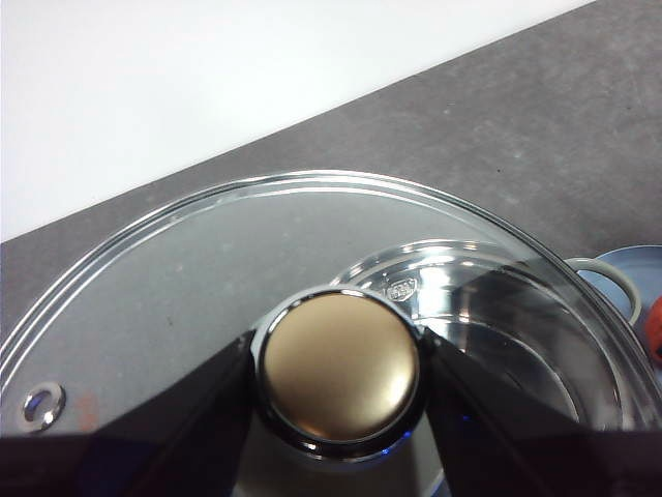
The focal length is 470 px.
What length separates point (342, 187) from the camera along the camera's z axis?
7.93 inches

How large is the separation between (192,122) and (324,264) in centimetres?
60.9

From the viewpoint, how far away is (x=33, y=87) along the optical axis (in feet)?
1.948

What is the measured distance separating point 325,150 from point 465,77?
290 millimetres

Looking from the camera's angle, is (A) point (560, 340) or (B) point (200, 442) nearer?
(B) point (200, 442)

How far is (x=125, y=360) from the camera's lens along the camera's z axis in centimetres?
16.4

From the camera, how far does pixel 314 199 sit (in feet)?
0.653

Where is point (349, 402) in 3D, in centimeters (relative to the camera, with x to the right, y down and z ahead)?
(0.2, 3.4, 10.5)

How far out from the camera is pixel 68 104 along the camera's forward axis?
2.049 ft

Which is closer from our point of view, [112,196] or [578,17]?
[112,196]

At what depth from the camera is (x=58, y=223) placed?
0.737 m

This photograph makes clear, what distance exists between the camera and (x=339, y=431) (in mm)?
102

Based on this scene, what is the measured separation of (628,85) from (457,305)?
731 mm

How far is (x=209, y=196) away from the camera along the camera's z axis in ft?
0.657

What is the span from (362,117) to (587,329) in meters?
0.678

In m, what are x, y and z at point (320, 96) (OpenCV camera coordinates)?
(-0.031, -0.253, 0.780)

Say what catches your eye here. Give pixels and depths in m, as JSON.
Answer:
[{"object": "white wall", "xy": [156, 84], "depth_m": 0.658}]

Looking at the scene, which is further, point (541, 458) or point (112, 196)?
point (112, 196)
